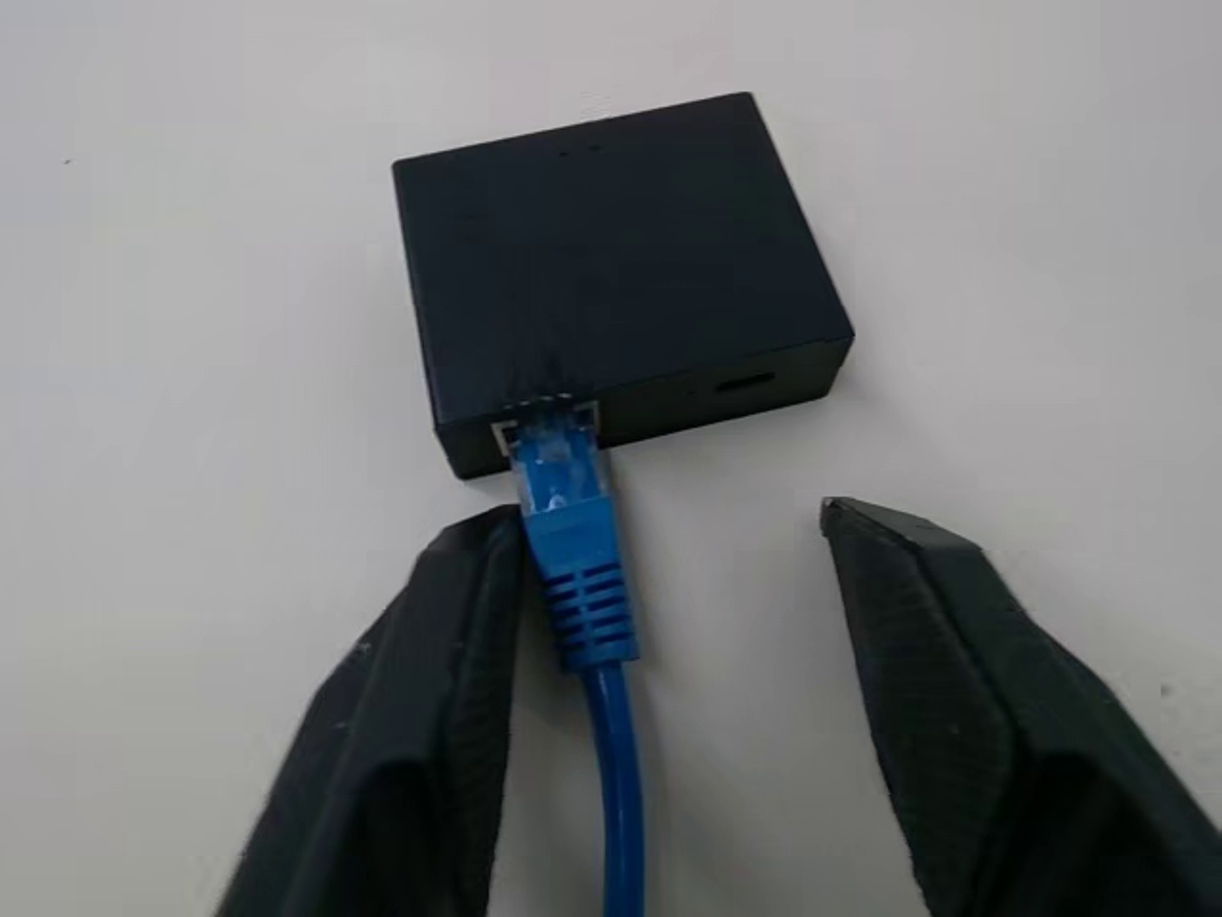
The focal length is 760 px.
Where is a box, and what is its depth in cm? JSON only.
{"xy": [625, 266], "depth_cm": 10.0}
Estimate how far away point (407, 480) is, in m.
0.110
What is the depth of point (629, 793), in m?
0.087
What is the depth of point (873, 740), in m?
0.087
